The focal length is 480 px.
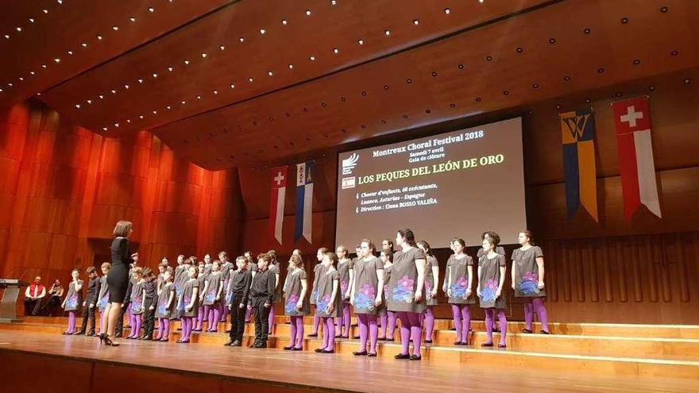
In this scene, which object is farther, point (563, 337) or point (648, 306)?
point (648, 306)

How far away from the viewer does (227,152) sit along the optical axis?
41.5 ft

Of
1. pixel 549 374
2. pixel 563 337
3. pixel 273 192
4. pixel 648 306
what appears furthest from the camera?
pixel 273 192

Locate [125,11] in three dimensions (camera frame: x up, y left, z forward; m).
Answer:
(3.12, 3.78, 8.17)

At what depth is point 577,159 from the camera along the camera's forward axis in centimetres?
890

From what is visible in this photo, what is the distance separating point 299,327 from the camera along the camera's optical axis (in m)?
6.42

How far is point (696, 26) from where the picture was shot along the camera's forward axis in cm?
689

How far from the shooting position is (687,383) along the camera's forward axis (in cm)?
340

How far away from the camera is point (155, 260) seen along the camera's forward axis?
44.1 feet

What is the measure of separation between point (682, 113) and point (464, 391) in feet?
26.1

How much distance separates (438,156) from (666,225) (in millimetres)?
4159

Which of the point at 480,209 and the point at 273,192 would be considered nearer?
the point at 480,209

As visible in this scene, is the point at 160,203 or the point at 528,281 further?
the point at 160,203

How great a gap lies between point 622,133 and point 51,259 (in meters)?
12.9

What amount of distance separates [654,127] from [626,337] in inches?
169

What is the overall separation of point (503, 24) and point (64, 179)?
1123cm

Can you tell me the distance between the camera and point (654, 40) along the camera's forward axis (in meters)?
7.23

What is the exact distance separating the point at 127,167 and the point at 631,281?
40.5 feet

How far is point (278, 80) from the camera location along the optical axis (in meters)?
9.67

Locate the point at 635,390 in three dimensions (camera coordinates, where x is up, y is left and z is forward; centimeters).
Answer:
(-114, -167, 284)

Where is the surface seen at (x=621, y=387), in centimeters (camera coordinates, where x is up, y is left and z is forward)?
(-117, -166, 296)

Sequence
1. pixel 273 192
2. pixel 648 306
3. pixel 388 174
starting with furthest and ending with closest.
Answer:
pixel 273 192 → pixel 388 174 → pixel 648 306

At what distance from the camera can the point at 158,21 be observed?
834cm
